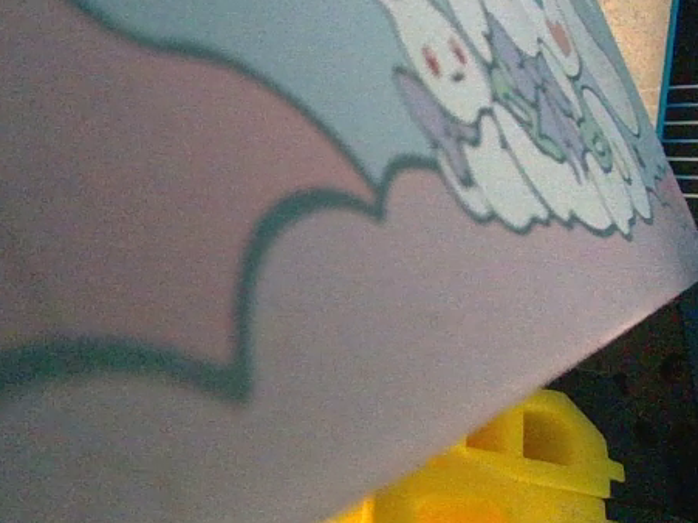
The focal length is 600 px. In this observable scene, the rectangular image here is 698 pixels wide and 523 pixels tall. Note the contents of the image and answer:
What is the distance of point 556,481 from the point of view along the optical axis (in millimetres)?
117

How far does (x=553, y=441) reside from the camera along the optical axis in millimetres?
124

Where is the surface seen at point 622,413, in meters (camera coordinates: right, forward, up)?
(0.057, 0.131, -0.032)

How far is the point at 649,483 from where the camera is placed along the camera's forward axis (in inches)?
4.95

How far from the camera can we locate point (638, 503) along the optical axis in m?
0.121

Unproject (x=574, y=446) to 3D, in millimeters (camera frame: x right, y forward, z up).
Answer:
(44, 122, -36)

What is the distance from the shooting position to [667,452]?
133mm

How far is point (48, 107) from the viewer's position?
3.9cm

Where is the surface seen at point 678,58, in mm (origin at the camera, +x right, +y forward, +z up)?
(341, 642, 211)

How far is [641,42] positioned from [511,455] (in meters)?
0.504

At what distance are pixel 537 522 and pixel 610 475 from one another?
0.062 metres

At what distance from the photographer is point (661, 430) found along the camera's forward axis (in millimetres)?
136

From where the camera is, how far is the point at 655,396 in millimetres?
141

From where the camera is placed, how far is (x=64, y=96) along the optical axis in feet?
0.128
